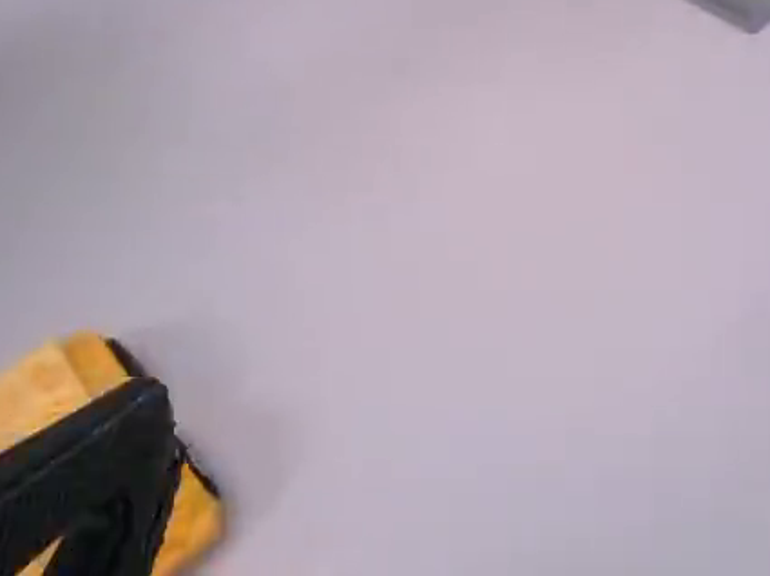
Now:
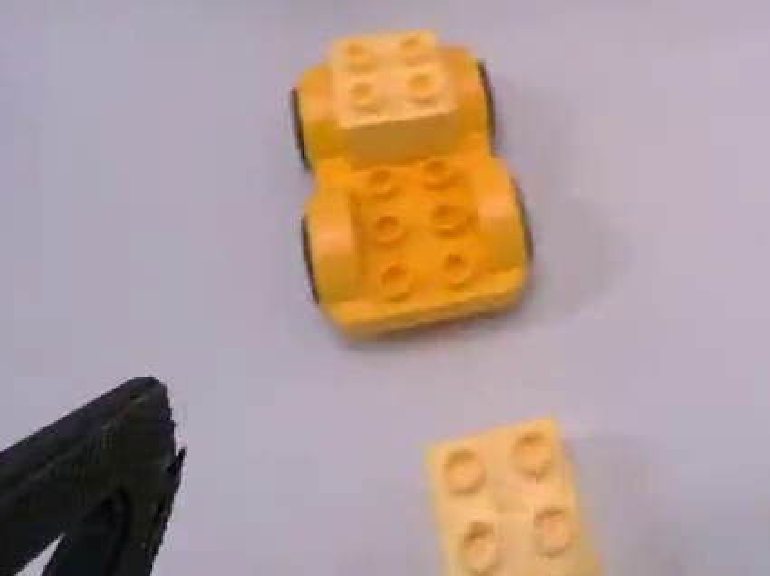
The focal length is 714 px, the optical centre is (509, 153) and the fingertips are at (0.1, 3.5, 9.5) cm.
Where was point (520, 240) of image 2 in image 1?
[199, 487]
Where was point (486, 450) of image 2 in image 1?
out of view
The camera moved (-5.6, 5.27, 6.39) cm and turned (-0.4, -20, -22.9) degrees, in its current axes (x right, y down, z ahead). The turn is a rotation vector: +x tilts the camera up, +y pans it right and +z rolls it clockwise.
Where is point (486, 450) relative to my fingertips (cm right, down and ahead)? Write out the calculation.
Same point in image 1: out of view, so can't triangulate
Estimated depth ~ 16.2 cm
Right of the camera = (x - centre x) * depth / focal length = (486 - 509) * 16.2 / 714 = -0.5 cm
Down from the camera = (y - centre y) * depth / focal length = (450 - 153) * 16.2 / 714 = 6.7 cm
Offset = (right, down, depth) - fingertips = (-0.5, 6.7, 16.2) - (0.1, 3.5, 9.5) = (-0.6, 3.2, 6.7) cm
Would the fingertips close on that exact spot? no
